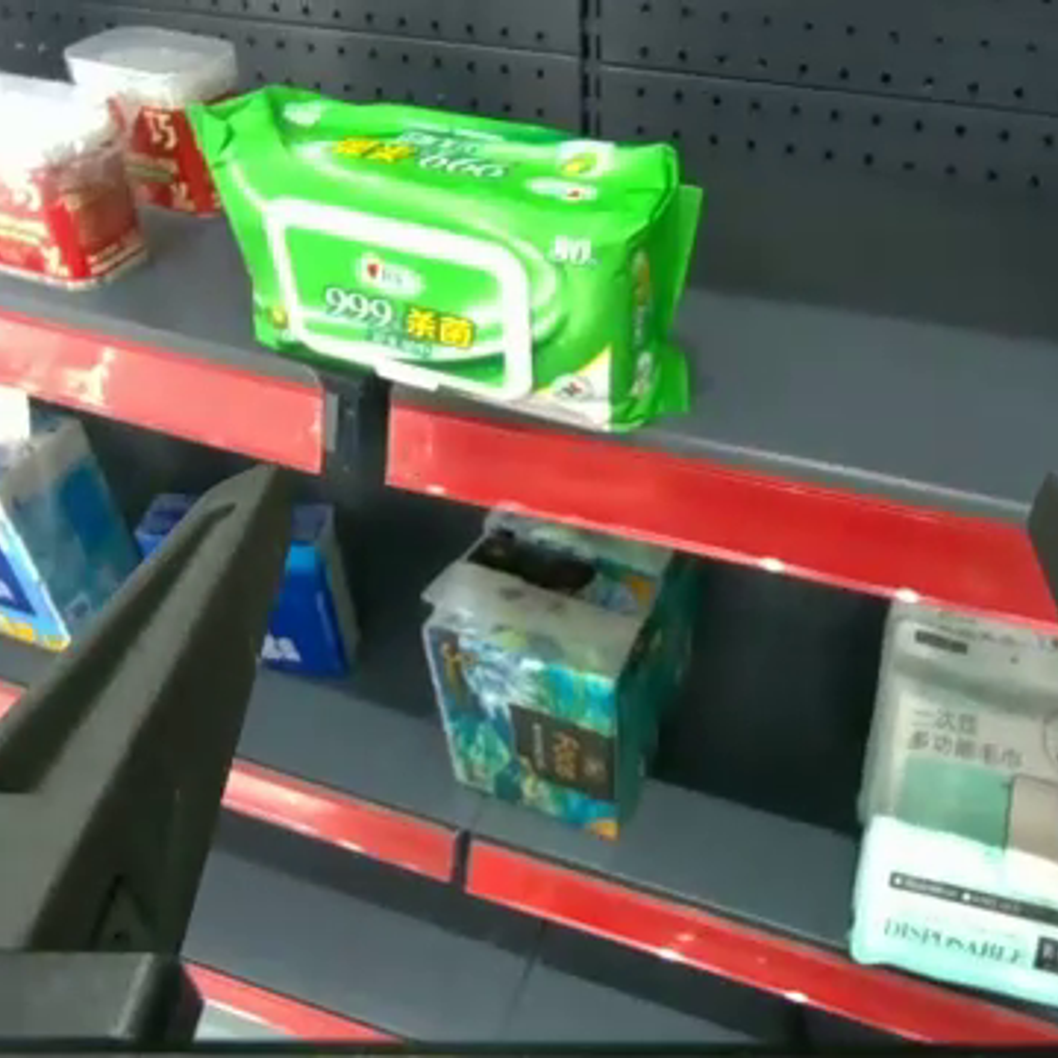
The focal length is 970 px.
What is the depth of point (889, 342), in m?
0.470
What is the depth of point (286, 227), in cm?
38.3
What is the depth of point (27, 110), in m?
0.464
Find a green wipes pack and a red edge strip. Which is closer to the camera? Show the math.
Green wipes pack: pixel (462, 245), depth ~ 35.9 cm
Red edge strip: pixel (274, 1009), depth ~ 96.2 cm
Compare the depths: 35.9 < 96.2
Answer: green wipes pack
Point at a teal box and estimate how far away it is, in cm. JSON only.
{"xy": [4, 512], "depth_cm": 72.5}
